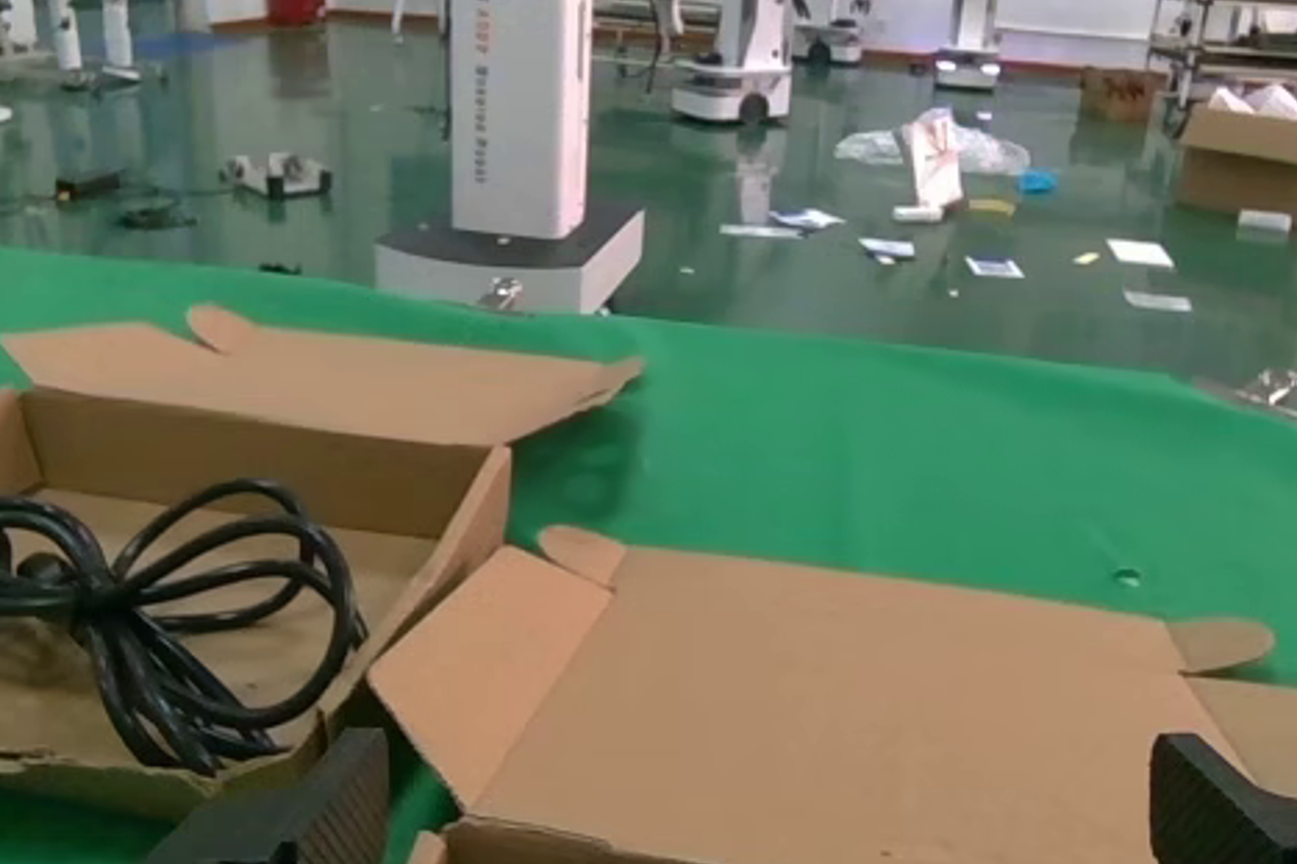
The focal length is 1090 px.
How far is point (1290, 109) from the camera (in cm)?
456.8
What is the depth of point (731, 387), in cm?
70.3
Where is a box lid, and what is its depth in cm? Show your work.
Location: (287, 376)
Edges: (13, 336), (583, 408)
Span in the image = sqrt((583 - 13)^2 + (408 - 336)^2) = 575 px
True span ≈ 30.7 cm
Depth = focal length * true span / span in the image = 1090 * 30.7 / 575 = 58.2 cm
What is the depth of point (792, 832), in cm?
29.7
